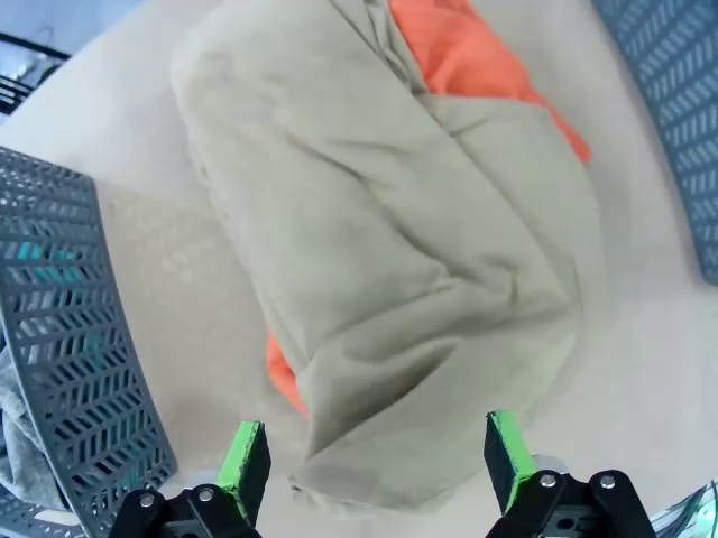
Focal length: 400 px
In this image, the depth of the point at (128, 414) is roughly 0.268 m.
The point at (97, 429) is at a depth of 0.228 m.
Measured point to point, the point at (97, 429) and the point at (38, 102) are 0.344 m apart.
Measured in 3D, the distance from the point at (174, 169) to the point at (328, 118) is 0.155 m.
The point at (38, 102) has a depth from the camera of 0.297 m.
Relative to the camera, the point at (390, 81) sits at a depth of 0.187 m.
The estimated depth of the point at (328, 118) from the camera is 0.192 m.
